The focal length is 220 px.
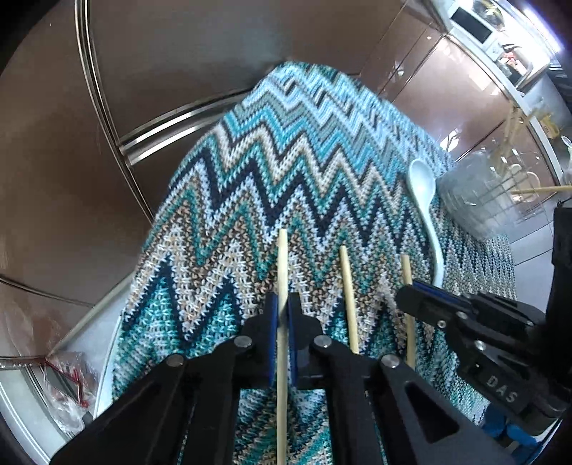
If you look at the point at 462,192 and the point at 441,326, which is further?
the point at 462,192

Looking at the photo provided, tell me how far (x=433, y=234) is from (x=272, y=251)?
171 mm

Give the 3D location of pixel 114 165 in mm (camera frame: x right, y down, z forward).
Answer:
(-204, -92, 198)

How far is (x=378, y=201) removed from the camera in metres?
0.19

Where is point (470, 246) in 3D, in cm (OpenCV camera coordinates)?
(26.8, 0.8, 22.8)

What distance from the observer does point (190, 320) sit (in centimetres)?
11.3

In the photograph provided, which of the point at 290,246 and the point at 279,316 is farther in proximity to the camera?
the point at 290,246

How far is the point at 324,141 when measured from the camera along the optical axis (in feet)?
0.66

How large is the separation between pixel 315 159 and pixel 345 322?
140 millimetres

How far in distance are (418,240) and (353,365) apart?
0.18 m

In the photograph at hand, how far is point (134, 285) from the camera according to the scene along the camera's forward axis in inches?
4.32

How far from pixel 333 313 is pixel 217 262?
0.275 feet

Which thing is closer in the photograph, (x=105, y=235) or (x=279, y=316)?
(x=279, y=316)

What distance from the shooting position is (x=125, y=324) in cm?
9.9

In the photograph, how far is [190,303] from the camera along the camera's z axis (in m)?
0.12

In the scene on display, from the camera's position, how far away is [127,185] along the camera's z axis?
0.24m

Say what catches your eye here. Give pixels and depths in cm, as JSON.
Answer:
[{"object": "zigzag knitted mat", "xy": [286, 143], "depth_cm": 18.3}]

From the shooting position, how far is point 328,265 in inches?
6.04
